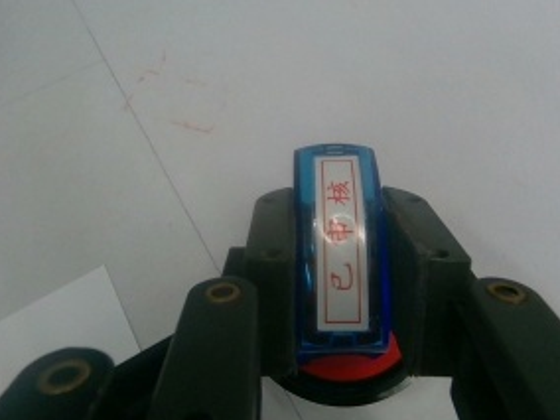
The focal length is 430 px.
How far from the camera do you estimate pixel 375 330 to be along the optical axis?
0.283 ft

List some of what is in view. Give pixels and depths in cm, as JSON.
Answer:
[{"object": "stamp", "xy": [340, 251], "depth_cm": 8.8}]

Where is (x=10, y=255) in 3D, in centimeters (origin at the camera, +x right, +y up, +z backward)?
(-10.2, -1.7, -16.5)

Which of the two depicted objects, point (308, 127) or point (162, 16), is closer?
point (308, 127)

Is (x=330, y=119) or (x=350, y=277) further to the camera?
(x=330, y=119)

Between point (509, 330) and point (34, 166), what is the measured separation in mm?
184

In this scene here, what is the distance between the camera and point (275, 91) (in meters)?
0.187

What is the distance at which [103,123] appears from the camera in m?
0.187

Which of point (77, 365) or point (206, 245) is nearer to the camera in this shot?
point (77, 365)

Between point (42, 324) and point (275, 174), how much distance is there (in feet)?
0.326

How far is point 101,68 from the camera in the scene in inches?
7.84

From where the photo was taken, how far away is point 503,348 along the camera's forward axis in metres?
0.059

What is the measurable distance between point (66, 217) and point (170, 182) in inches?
1.66

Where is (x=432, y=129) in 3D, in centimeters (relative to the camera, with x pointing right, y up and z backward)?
(6.3, 3.4, -17.4)

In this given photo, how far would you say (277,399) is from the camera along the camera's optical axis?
138 mm

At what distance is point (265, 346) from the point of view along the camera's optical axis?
3.13 inches

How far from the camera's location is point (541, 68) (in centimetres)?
18.3

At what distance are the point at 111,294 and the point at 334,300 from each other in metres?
0.100
